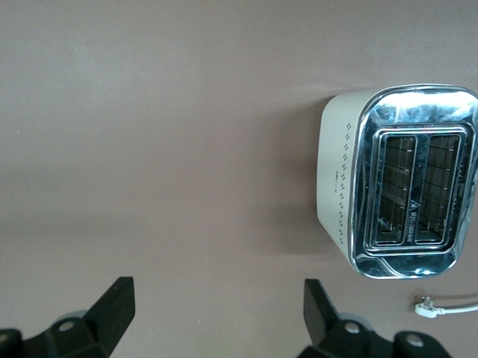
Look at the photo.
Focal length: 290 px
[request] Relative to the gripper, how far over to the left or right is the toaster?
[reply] Right by 210 mm.
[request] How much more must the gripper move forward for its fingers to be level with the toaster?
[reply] 205 mm.
